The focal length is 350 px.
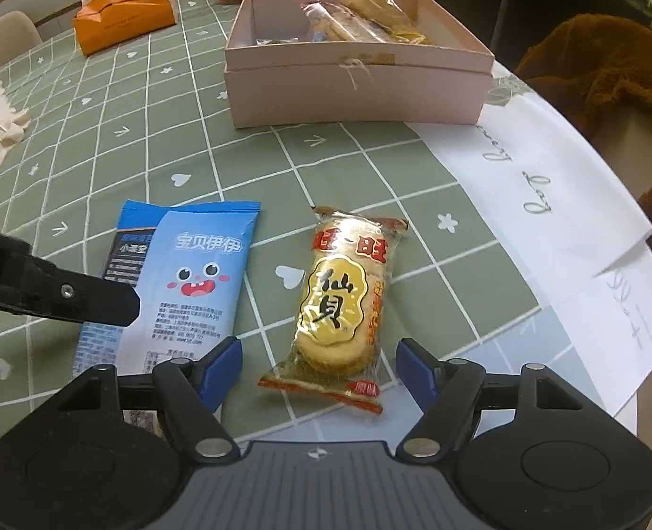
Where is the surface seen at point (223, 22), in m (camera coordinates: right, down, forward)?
(-0.141, -0.338, 0.391)

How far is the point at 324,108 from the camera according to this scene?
0.246 m

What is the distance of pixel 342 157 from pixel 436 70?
3.90 inches

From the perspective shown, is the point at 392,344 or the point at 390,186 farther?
the point at 390,186

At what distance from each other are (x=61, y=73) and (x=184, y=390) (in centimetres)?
55.4

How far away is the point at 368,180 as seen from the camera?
223 mm

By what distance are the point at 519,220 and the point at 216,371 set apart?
208 millimetres

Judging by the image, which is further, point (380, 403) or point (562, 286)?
point (562, 286)

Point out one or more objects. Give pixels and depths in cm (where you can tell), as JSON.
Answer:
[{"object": "brown fluffy chair", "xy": [621, 84]}, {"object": "yellow rice-cracker pack", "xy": [338, 304], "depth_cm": 15.6}, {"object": "orange tissue box", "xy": [124, 17], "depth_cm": 35.7}, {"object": "pink box", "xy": [360, 78], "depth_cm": 22.6}]

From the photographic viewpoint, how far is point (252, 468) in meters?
0.052

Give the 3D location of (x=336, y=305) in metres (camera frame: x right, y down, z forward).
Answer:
(0.005, 0.018, 0.156)

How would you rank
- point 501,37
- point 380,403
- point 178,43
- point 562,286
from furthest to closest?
point 501,37 → point 178,43 → point 562,286 → point 380,403

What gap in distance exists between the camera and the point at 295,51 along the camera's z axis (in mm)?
205

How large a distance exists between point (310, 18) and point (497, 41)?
2.371 m

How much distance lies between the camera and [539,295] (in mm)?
184

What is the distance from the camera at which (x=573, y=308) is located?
0.589 feet

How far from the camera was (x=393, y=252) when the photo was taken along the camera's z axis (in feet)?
0.625

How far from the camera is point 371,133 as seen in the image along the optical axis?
250 millimetres
